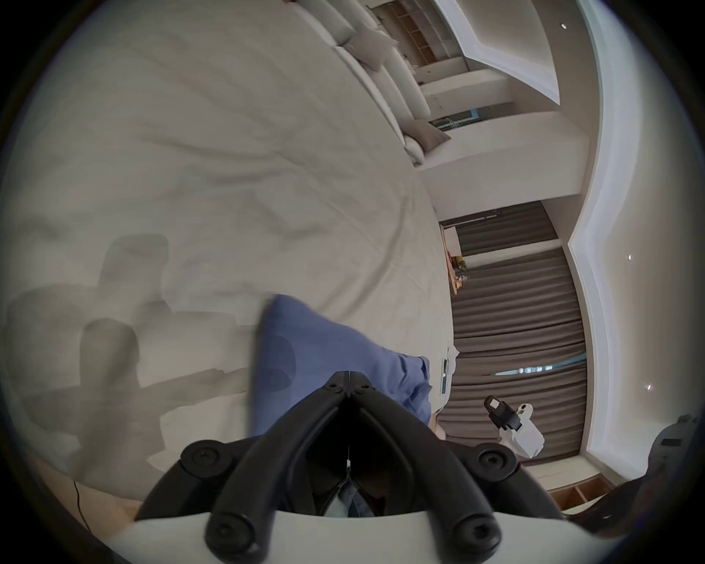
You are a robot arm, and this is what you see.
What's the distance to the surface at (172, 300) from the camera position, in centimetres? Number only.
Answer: 9.6
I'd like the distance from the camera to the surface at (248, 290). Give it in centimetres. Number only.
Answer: 14.6
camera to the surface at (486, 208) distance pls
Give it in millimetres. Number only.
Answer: 2001
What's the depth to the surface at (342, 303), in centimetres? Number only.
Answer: 24.5
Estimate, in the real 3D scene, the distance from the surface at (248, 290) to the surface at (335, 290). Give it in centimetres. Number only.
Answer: 11.0
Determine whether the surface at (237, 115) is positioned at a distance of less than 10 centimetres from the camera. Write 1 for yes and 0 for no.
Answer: 0
